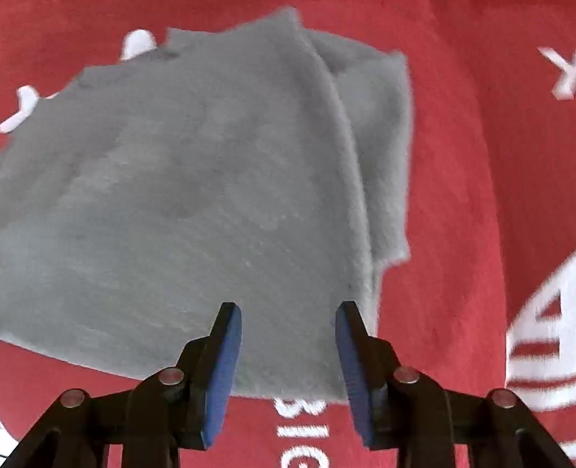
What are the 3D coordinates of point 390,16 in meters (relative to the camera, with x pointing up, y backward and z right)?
(0.195, -0.247, 0.092)

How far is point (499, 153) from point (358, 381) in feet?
0.709

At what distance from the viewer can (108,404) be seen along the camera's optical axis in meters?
0.072

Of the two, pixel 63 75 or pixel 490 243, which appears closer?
pixel 490 243

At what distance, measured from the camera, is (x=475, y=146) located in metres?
0.217

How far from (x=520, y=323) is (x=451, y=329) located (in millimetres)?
61

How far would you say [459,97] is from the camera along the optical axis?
228 mm

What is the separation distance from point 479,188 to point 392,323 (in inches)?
4.50

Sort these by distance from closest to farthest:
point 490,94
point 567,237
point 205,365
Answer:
1. point 205,365
2. point 567,237
3. point 490,94

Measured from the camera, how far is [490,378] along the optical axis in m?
0.191

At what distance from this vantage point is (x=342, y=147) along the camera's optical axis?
0.198 metres

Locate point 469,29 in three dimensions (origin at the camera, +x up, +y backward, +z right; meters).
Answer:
(0.188, -0.235, 0.168)

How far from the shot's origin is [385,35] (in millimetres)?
245

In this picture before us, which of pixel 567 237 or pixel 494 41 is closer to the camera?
pixel 567 237

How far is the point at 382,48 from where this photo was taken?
0.244 m

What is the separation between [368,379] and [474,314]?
15.8 cm

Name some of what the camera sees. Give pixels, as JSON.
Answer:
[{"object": "garment", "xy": [186, 205]}]

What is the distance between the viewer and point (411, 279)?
0.669 feet
